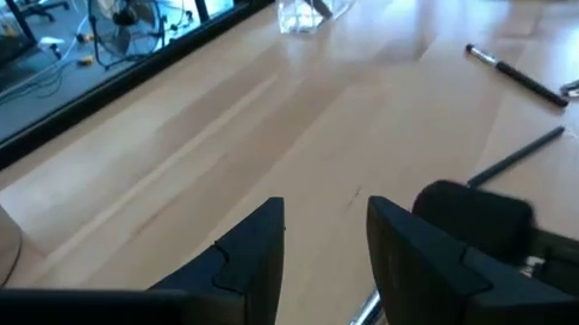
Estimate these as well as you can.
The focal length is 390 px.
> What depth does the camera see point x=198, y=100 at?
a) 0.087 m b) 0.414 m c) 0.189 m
b
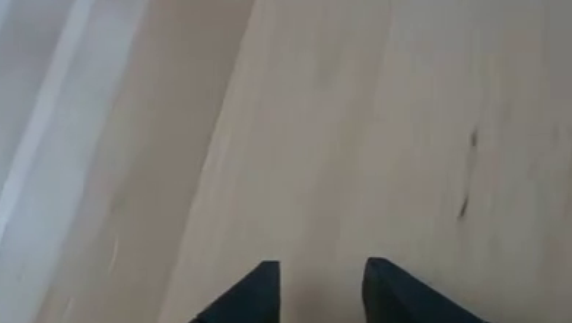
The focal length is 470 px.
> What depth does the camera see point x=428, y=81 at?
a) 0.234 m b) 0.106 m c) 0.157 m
b
